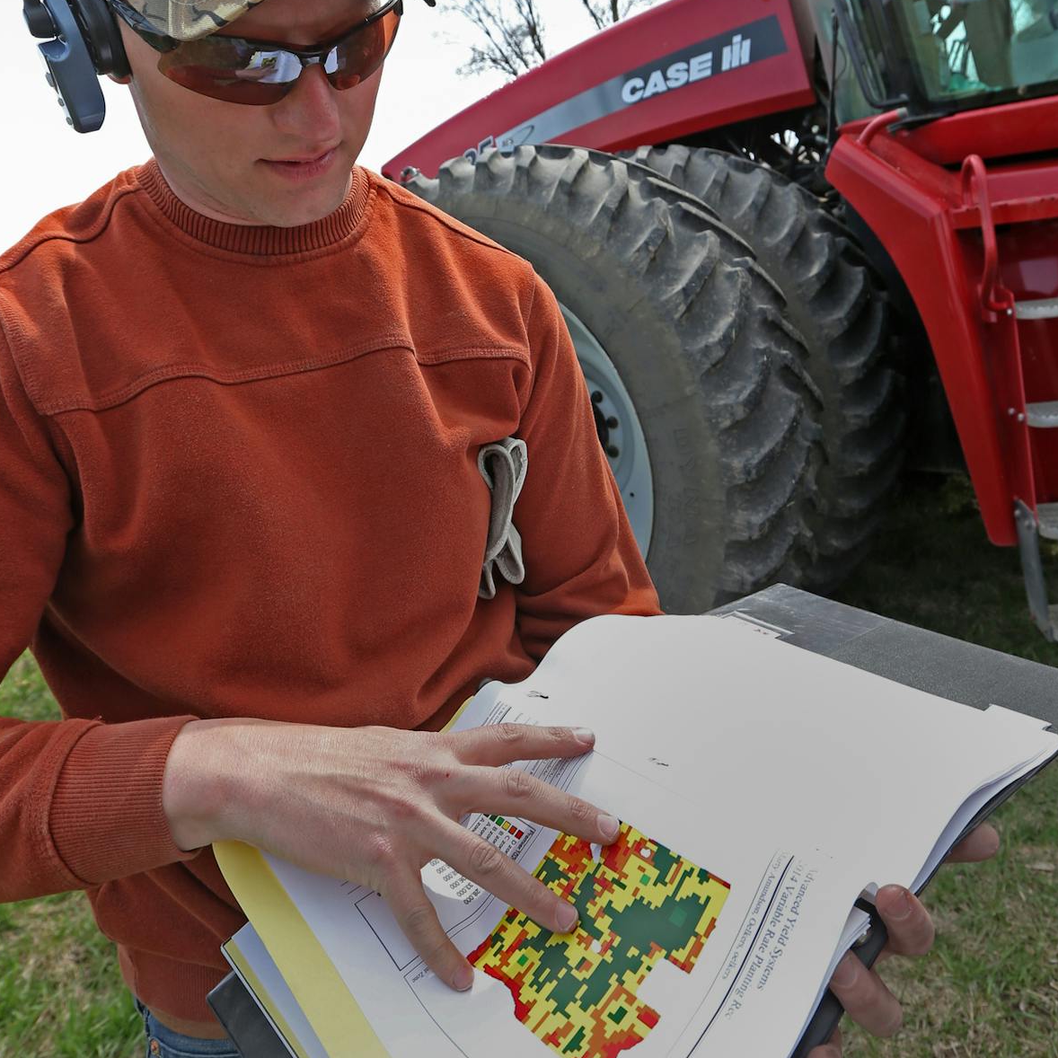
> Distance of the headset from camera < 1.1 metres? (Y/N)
Y.
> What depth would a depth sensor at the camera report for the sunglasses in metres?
About 0.658 metres.
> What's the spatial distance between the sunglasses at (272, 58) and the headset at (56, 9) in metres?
About 0.128 metres.
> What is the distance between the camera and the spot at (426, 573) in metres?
About 0.726 metres.
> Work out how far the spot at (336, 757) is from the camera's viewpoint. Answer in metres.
About 0.583 metres.
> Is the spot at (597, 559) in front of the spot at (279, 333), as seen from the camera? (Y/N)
N.
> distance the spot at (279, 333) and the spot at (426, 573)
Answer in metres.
About 0.159 metres.
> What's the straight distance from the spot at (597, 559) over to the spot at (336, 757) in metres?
About 0.284 metres.
